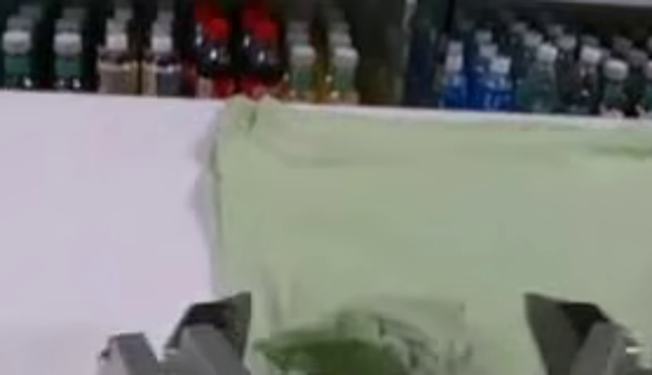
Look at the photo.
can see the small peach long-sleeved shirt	N
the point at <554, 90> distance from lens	132 centimeters
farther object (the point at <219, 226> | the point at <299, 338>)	The point at <219, 226>
